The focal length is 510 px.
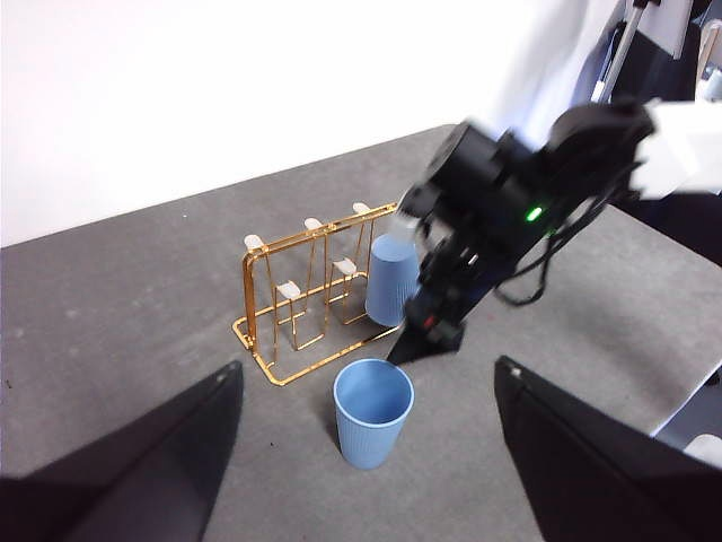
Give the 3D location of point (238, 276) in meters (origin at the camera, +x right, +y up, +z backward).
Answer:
(-0.203, -0.007, -0.793)

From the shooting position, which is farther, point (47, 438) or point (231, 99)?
point (231, 99)

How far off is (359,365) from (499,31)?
97.9 cm

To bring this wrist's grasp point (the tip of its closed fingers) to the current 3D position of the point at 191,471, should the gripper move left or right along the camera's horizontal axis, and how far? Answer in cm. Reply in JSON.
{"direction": "left", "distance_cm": 3.5}

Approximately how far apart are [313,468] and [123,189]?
0.570 meters

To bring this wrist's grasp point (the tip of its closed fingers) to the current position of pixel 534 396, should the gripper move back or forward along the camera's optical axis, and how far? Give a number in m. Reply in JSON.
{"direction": "back", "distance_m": 0.026}

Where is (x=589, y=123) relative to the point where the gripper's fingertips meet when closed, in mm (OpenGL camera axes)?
(157, 133, -236)

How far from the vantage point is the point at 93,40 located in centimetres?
69.9

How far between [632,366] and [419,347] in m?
0.357

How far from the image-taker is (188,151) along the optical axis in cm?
88.9

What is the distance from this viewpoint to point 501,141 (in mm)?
404

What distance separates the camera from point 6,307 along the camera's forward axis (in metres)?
0.705

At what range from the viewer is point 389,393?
570mm

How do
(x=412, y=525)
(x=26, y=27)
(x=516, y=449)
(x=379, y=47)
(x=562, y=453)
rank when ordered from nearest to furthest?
(x=562, y=453) < (x=516, y=449) < (x=412, y=525) < (x=26, y=27) < (x=379, y=47)

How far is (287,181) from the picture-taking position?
995 mm

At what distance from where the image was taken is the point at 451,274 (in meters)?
0.479

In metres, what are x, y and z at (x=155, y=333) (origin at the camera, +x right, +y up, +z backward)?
(-0.290, -0.084, -0.695)

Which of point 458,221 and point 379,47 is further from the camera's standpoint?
point 379,47

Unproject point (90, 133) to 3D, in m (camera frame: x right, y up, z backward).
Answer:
(-0.416, 0.206, -0.769)

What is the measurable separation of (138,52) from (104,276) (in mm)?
329

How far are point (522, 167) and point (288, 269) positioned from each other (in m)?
0.486

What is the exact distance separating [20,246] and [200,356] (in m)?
0.371

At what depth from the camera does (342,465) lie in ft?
1.892

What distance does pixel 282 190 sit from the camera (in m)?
0.974

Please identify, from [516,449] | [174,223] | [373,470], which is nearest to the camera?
[516,449]

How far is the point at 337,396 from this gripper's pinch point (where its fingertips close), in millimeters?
406

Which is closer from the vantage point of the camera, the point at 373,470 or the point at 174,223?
the point at 373,470
